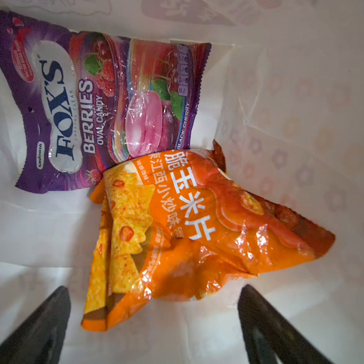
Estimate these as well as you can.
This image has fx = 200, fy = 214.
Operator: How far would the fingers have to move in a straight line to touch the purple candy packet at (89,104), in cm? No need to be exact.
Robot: My estimate: 13 cm.
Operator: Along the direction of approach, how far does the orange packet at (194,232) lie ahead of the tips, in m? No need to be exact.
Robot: 0.04 m more.
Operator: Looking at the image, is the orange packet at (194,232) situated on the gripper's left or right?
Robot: Confirmed: right.
